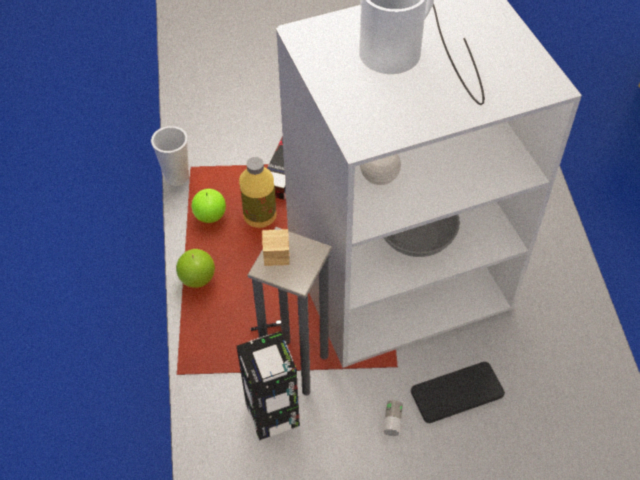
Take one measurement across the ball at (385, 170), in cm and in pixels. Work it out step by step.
True span: about 5.1 cm
Edges: (365, 177), (400, 166)
Span in the image = sqrt((400 - 365)^2 + (177 - 166)^2) = 37 px
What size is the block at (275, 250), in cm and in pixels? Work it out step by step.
True span: about 4.8 cm
Edges: (275, 230), (276, 265)
Span in the image = sqrt((276 - 275)^2 + (265 - 230)^2) = 35 px
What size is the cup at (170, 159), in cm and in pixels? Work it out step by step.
True span: about 11.1 cm
Edges: (169, 126), (171, 184)
Span in the image = sqrt((171 - 169)^2 + (184 - 126)^2) = 58 px
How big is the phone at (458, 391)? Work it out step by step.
True span: about 14.0 cm
Edges: (417, 405), (497, 378)
Span in the image = sqrt((497 - 417)^2 + (405 - 378)^2) = 84 px
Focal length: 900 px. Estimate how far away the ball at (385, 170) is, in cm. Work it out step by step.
Depth = focal length * true span / span in the image = 900 * 5.1 / 37 = 124.1 cm
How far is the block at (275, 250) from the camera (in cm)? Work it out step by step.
Depth = focal length * true span / span in the image = 900 * 4.8 / 35 = 123.4 cm
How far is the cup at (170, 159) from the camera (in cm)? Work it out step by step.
Depth = focal length * true span / span in the image = 900 * 11.1 / 58 = 172.2 cm
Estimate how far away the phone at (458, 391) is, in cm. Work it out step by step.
Depth = focal length * true span / span in the image = 900 * 14.0 / 84 = 150.0 cm
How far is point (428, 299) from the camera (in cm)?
154.4
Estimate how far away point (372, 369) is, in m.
1.48
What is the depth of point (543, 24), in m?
2.97
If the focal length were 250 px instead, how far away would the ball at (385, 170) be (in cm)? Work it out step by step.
Depth = focal length * true span / span in the image = 250 * 5.1 / 37 = 34.5 cm
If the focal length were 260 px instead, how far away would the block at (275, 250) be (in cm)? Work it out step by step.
Depth = focal length * true span / span in the image = 260 * 4.8 / 35 = 35.7 cm
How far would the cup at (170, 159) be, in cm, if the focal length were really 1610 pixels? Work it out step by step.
Depth = focal length * true span / span in the image = 1610 * 11.1 / 58 = 308.1 cm
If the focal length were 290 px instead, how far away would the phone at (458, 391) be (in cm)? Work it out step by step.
Depth = focal length * true span / span in the image = 290 * 14.0 / 84 = 48.3 cm
